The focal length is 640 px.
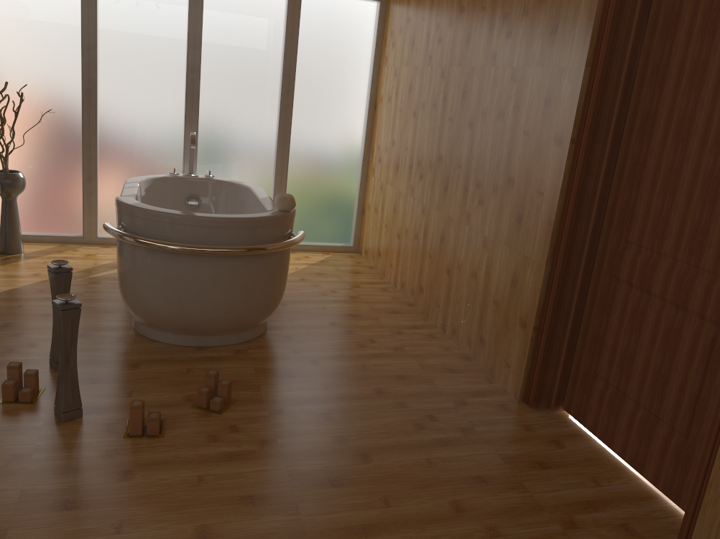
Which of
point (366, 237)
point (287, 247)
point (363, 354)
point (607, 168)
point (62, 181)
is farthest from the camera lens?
point (366, 237)

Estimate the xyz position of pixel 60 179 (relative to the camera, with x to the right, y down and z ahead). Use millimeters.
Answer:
(-2128, -644, 4531)

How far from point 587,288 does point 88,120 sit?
3510 mm

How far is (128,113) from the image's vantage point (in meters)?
4.53

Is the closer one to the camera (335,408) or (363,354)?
(335,408)

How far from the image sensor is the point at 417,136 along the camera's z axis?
4178mm

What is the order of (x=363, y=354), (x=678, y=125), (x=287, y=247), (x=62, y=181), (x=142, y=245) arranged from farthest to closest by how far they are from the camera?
(x=62, y=181) → (x=363, y=354) → (x=287, y=247) → (x=142, y=245) → (x=678, y=125)

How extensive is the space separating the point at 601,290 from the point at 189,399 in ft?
5.81

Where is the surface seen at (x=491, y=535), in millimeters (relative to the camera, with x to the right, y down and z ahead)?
(418, 842, 2017)

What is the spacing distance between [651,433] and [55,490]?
2.07m

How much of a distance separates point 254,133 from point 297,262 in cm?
103

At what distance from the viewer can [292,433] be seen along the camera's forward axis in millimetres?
2463

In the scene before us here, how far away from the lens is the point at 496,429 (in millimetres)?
2675

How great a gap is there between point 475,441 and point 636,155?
50.9 inches

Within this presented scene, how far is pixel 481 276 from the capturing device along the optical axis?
3321 mm

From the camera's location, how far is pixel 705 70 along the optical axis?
2184mm

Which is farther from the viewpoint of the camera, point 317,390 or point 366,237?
point 366,237

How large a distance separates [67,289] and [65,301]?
44 centimetres

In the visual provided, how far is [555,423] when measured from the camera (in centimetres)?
278

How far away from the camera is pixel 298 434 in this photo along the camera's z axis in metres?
2.46

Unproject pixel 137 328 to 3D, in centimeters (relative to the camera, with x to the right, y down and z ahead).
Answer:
(-113, 30, 322)

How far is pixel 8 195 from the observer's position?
4.12 meters

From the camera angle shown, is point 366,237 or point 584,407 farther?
point 366,237
